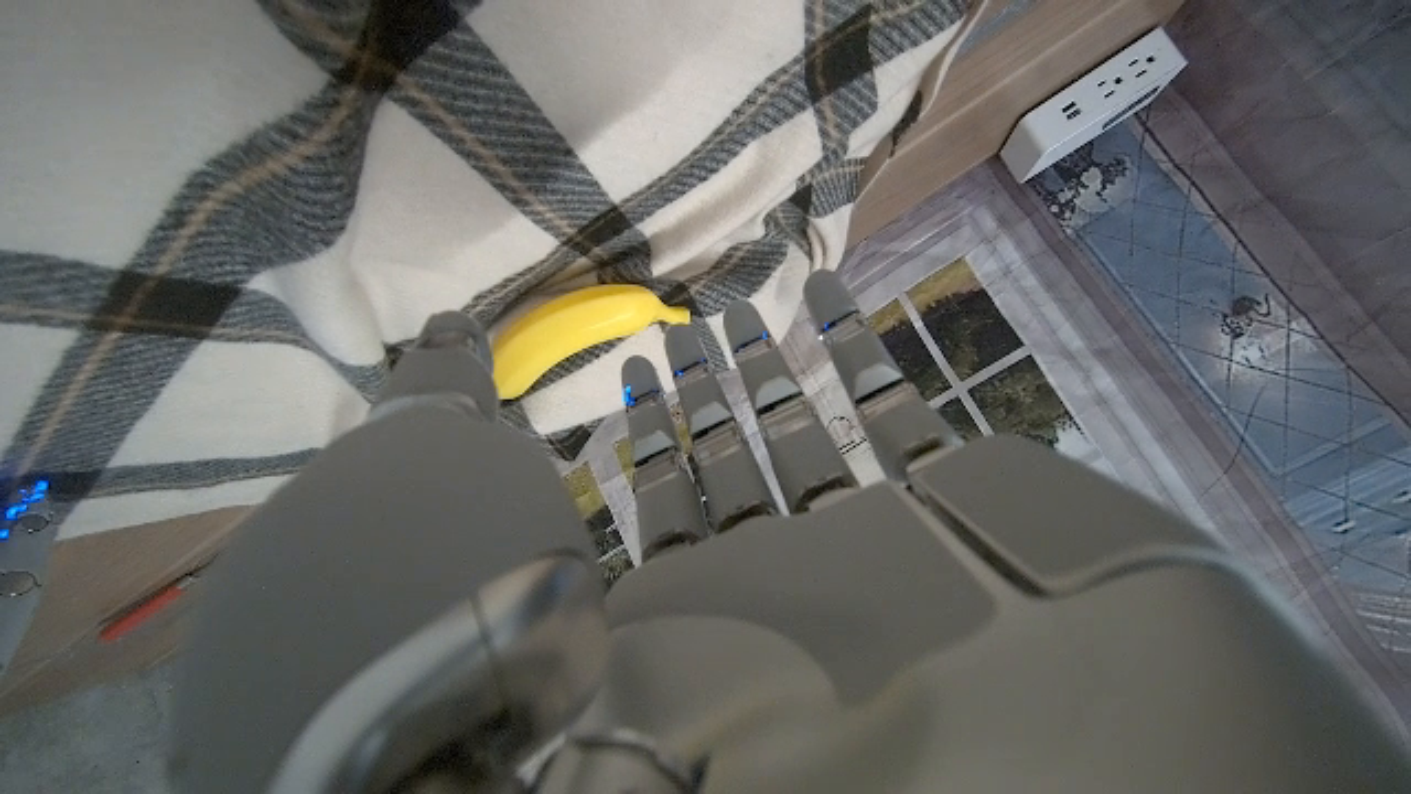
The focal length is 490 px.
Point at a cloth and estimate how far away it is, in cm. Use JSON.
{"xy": [305, 173], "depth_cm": 16.5}
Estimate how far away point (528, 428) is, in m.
0.397
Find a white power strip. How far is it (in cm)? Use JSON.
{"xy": [1125, 84], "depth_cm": 48.5}
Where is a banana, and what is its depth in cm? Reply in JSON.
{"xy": [596, 316], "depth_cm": 32.8}
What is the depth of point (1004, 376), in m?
0.561
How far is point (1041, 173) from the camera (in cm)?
57.4
